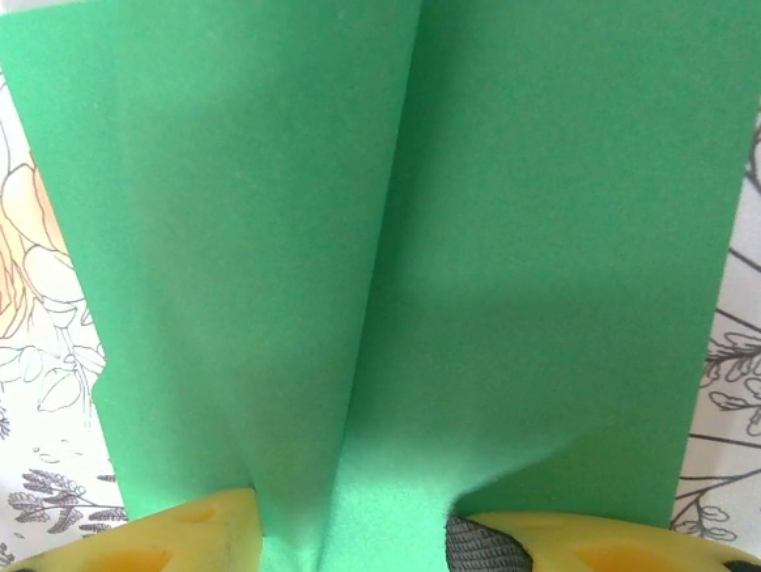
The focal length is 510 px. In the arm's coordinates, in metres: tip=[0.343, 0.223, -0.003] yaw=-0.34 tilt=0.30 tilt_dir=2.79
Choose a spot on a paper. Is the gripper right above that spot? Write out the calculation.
Paper: at (409, 262)
Where the gripper would land: (379, 508)
Gap right in the picture ~ 0.006 m
Gap up in the picture ~ 0.049 m
Picture right, in the arm's axes = (cos(yaw), sin(yaw)) = (cos(-0.34), sin(-0.34)) = (0.943, -0.333)
Picture up, in the arm's axes = (-sin(yaw), cos(yaw)) = (0.333, 0.943)
Move = gap right * picture right + gap up * picture up = 0.006 * (0.943, -0.333) + 0.049 * (0.333, 0.943) = (0.022, 0.044) m
New position = tip + move = (0.343, 0.223) + (0.022, 0.044) = (0.365, 0.267) m
Distance to move = sqrt(0.022**2 + 0.044**2) = 0.049 m
Lined up (within 0.02 m)? 0.049 >= 0.02, so no
